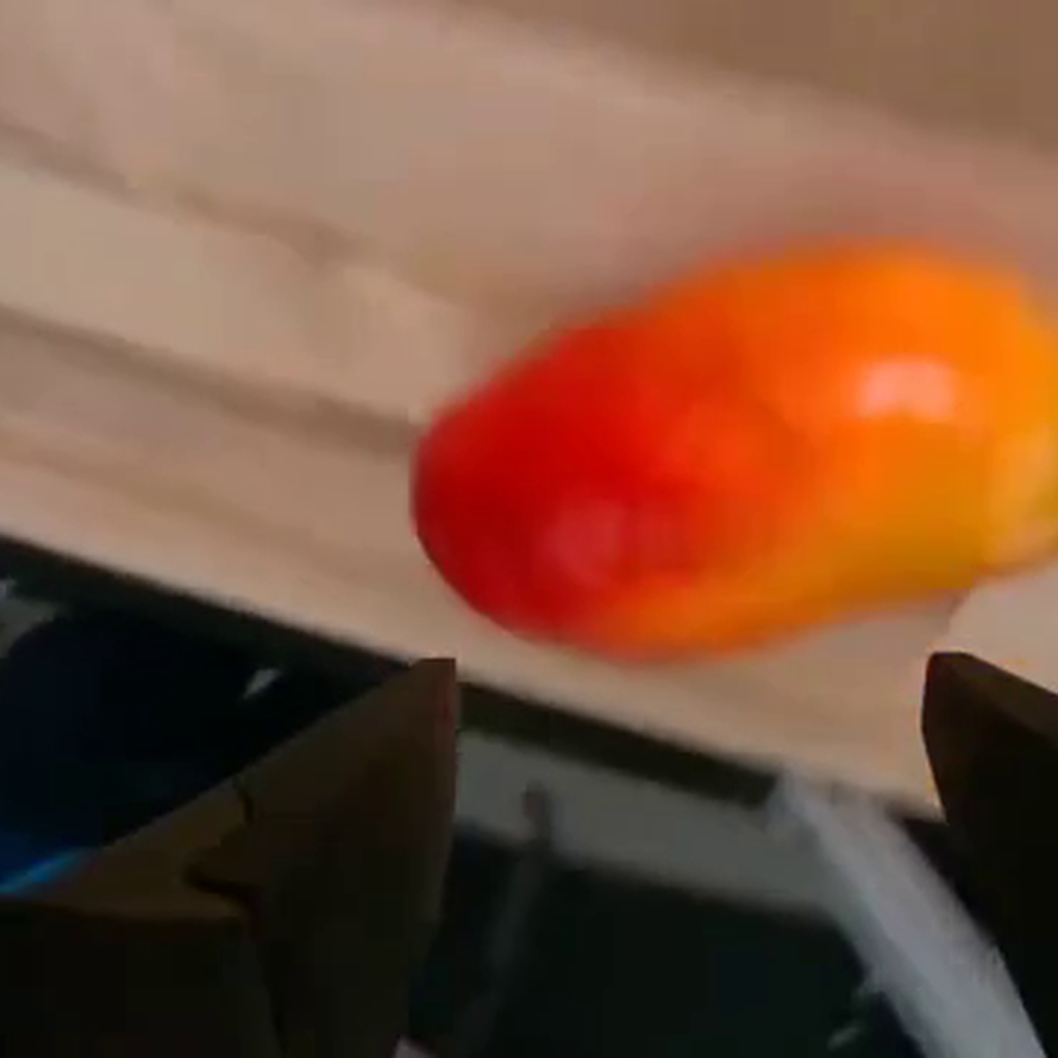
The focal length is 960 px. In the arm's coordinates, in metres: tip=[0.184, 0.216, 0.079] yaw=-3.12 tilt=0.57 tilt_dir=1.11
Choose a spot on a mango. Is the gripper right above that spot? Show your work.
Mango: pixel (809, 442)
Where the gripper would land: (775, 441)
Error right in the picture ≈ 0.004 m
Error up in the picture ≈ -0.001 m
Picture right, in the arm's axes = (cos(yaw), sin(yaw)) = (cos(-3.12), sin(-3.12)) = (-1.000, -0.022)
Picture up, in the arm's axes = (-sin(yaw), cos(yaw)) = (0.022, -1.000)
Move = error right * picture right + error up * picture up = 0.004 * (-1.000, -0.022) + (-0.001) * (0.022, -1.000) = (-0.004, 0.001) m
New position = tip + move = (0.184, 0.216) + (-0.004, 0.001) = (0.180, 0.217) m
Distance to move = sqrt((-0.004)^2 + 0.001^2) = 0.004 m
Lined up (within 0.02 m)? 0.004 < 0.02, so yes
